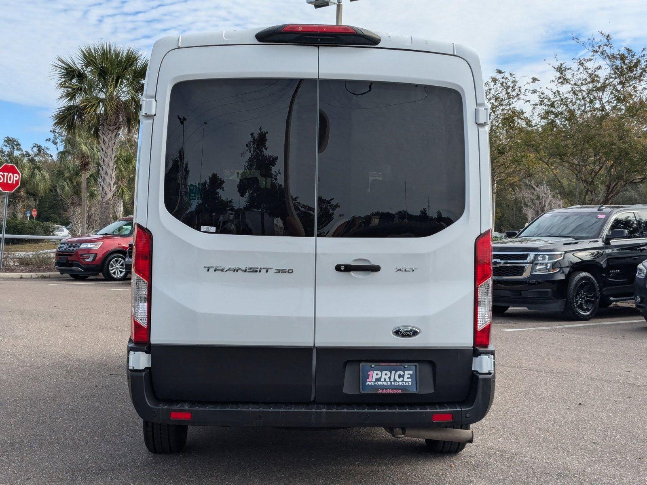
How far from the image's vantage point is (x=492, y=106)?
26.3m

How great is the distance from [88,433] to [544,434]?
3244mm

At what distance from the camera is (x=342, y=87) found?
3.62 meters

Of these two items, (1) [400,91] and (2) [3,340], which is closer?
(1) [400,91]

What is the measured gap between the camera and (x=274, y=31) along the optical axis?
3.58 metres

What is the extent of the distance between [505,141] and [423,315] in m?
24.5

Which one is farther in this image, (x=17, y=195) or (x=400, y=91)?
(x=17, y=195)

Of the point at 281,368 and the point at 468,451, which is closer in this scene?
the point at 281,368

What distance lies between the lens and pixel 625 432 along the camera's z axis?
16.1 ft

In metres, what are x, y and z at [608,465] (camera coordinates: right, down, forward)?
(1.78, 1.39, 4.19)

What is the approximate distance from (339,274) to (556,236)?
30.5 ft

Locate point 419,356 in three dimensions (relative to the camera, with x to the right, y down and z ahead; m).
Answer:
(0.52, 0.61, 3.61)

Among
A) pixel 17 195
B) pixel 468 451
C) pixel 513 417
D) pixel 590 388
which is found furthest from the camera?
pixel 17 195

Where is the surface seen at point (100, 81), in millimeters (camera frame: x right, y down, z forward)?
(-7360, -5341, 22250)

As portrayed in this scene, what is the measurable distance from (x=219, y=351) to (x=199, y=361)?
12 centimetres

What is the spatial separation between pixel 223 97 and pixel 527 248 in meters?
8.37

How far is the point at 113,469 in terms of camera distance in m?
4.01

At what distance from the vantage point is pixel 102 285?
637 inches

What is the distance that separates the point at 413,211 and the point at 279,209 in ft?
2.35

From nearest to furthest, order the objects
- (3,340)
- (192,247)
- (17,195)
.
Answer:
(192,247) → (3,340) → (17,195)

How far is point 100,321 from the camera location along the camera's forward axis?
32.9ft

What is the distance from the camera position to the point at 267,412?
3.53 m

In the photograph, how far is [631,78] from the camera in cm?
1925
